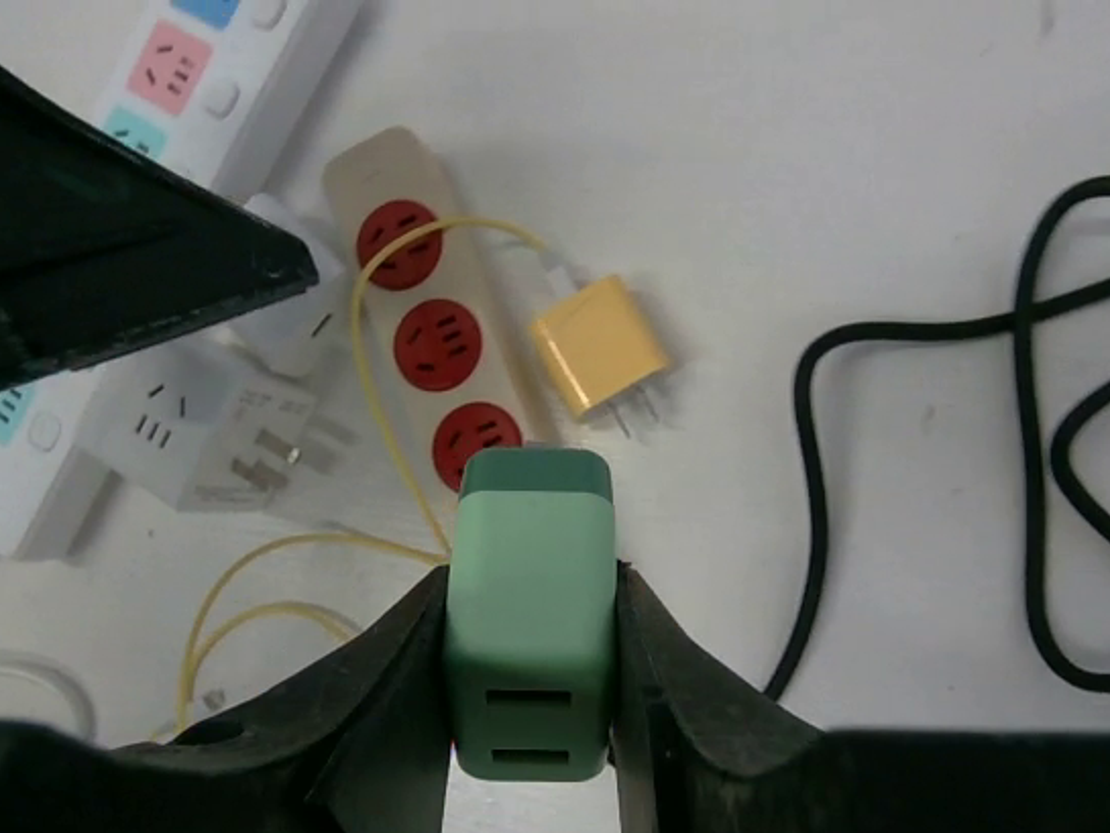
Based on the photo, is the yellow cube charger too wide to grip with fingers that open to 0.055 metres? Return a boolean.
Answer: false
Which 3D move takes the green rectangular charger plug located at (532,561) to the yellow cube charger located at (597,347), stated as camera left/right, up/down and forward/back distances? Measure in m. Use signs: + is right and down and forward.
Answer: [0.017, -0.064, 0.180]
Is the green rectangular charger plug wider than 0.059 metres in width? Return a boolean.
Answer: false
